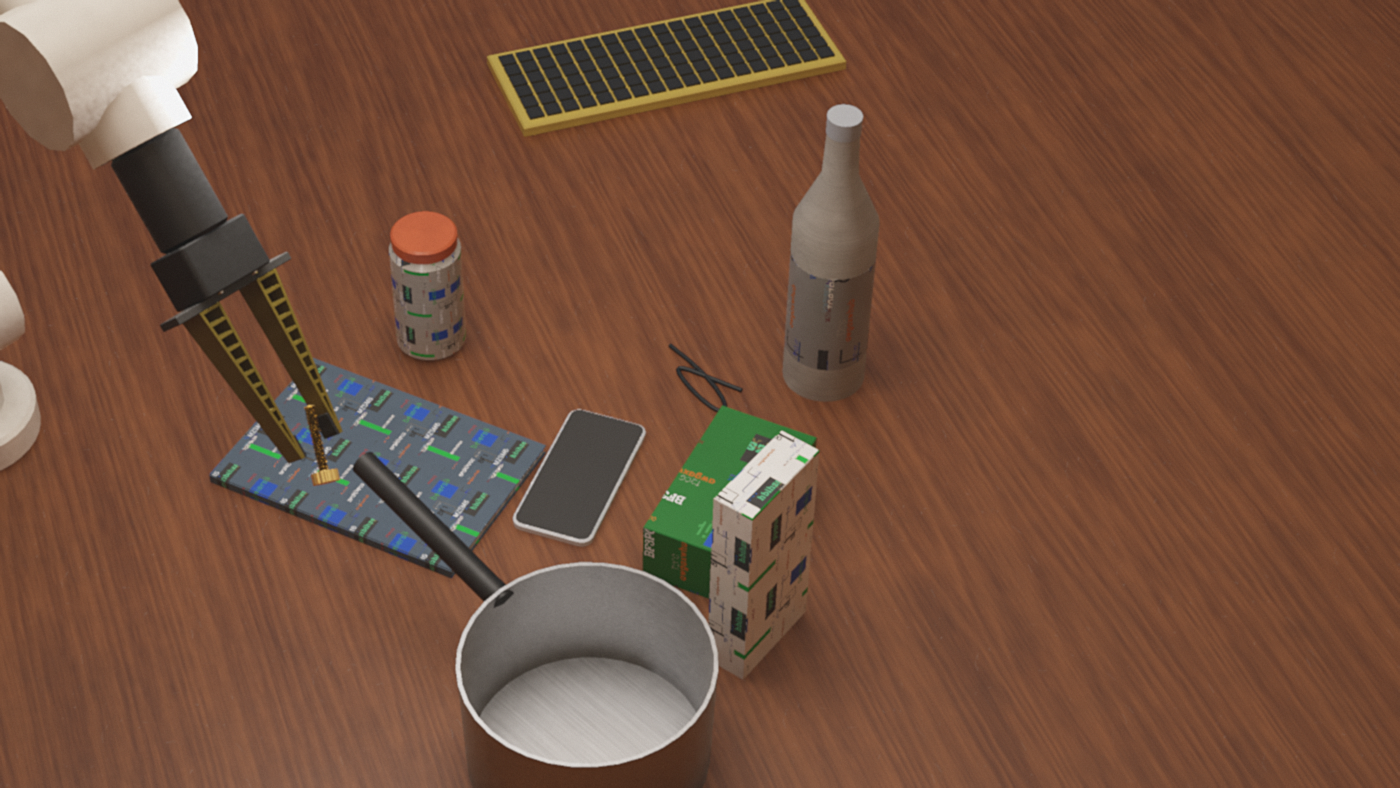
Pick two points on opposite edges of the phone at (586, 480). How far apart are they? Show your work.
True span: about 7.4 cm
Endpoints: (544, 459), (615, 495)
Span in the image = sqrt((615 - 544)^2 + (495 - 459)^2) = 80 px
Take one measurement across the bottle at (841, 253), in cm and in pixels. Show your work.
True span: about 7.4 cm
Endpoints: (791, 249), (875, 257)
Span in the image = sqrt((875 - 791)^2 + (257 - 249)^2) = 84 px
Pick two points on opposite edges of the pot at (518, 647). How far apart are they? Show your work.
True span: about 17.2 cm
Endpoints: (467, 765), (554, 566)
Span in the image = sqrt((554 - 467)^2 + (765 - 566)^2) = 217 px
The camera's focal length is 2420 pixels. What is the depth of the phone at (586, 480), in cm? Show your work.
Distance from the camera = focal length * true span / span in the image = 2420 * 7.4 / 80 = 223.8 cm
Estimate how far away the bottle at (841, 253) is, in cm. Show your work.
Distance from the camera = focal length * true span / span in the image = 2420 * 7.4 / 84 = 213.2 cm
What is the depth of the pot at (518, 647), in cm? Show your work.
Distance from the camera = focal length * true span / span in the image = 2420 * 17.2 / 217 = 191.8 cm
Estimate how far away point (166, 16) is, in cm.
163.0
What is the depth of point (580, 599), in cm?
194.5
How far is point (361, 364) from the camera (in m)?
2.240
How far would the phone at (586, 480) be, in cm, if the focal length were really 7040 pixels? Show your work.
Distance from the camera = focal length * true span / span in the image = 7040 * 7.4 / 80 = 651.2 cm
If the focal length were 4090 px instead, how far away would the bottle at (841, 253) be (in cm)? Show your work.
Distance from the camera = focal length * true span / span in the image = 4090 * 7.4 / 84 = 360.3 cm
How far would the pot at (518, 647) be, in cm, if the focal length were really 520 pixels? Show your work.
Distance from the camera = focal length * true span / span in the image = 520 * 17.2 / 217 = 41.2 cm
